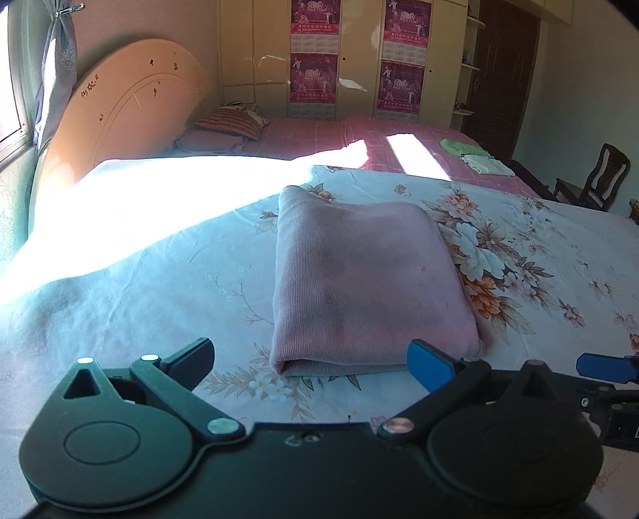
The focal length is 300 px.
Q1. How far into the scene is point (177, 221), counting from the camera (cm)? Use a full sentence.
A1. The distance from the camera to point (177, 221) comes out to 45.8 centimeters.

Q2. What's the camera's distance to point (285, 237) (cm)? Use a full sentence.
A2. From the viewpoint of this photo, point (285, 237) is 36.3 centimeters away.

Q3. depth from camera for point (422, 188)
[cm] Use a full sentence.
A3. The range from the camera to point (422, 188) is 58.0 centimeters.

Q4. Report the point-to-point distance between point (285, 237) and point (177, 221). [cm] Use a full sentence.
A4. The distance separating point (285, 237) and point (177, 221) is roughly 21.8 centimeters.

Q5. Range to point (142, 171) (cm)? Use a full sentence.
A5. From where the picture was taken, point (142, 171) is about 55.6 centimeters away.

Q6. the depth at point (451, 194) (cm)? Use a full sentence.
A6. Point (451, 194) appears at a camera distance of 57.2 centimeters.

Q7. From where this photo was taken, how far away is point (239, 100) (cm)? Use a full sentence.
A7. The z-distance from the camera to point (239, 100) is 225.2 centimeters.

